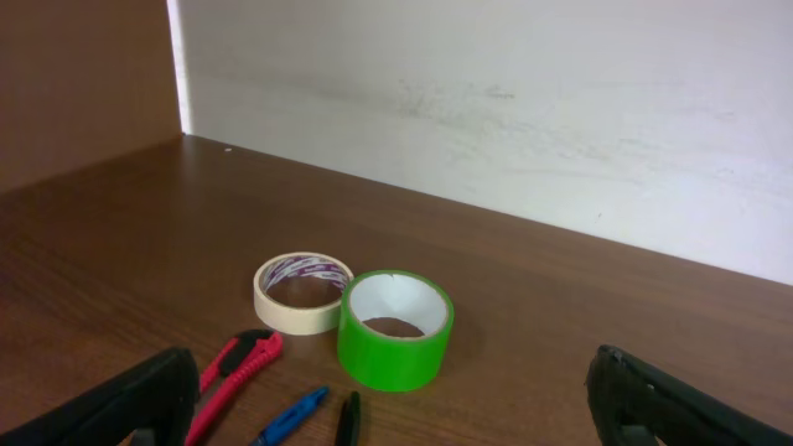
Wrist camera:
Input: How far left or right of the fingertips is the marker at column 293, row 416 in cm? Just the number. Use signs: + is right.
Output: -6.8
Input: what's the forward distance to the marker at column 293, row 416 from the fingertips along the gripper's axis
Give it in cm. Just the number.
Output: 11.1
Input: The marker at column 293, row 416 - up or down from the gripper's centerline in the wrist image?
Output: down
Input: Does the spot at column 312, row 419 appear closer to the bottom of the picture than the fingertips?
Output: yes
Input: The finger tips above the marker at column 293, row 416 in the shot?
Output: yes
